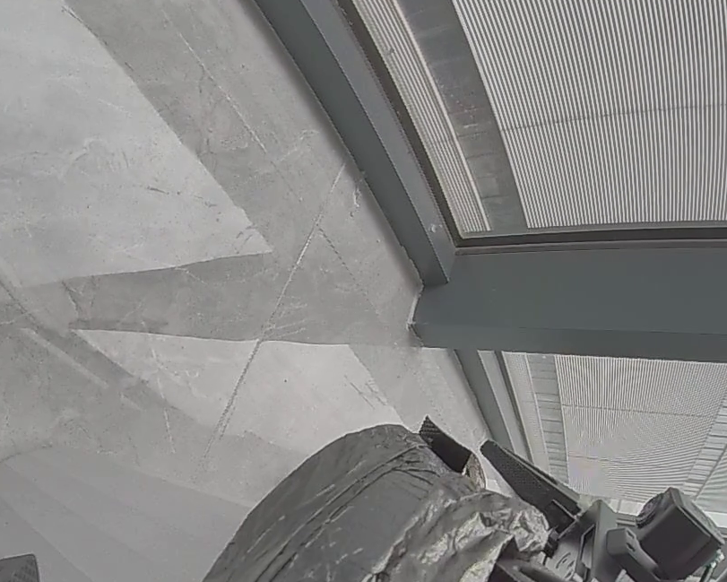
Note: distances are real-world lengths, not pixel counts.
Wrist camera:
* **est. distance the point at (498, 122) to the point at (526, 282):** 225 mm
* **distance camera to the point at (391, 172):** 587 mm
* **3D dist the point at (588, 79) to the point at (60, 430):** 607 mm
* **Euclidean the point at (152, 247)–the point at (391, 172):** 345 mm
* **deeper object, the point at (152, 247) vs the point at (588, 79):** The point at (588, 79)
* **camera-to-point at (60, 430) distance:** 251 mm
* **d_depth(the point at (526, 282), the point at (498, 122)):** 91 mm
